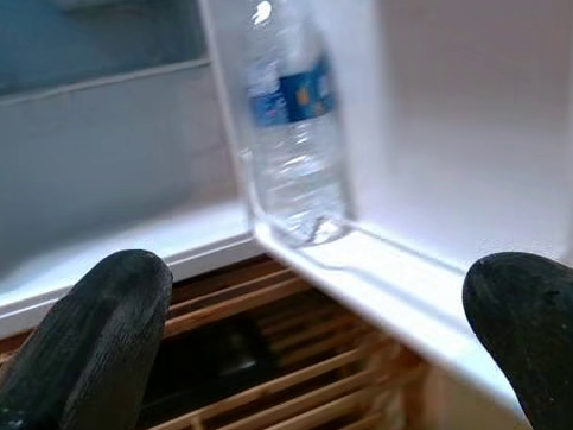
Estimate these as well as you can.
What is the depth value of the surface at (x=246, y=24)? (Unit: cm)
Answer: 36.3 cm
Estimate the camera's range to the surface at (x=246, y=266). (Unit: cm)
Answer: 51.7 cm
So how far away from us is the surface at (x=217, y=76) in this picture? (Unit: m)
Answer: 0.376 m
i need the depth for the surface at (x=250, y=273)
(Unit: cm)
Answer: 50.3 cm
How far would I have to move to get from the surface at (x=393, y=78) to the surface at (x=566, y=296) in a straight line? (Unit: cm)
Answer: 24.8 cm
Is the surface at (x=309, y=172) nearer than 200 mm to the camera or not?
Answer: no
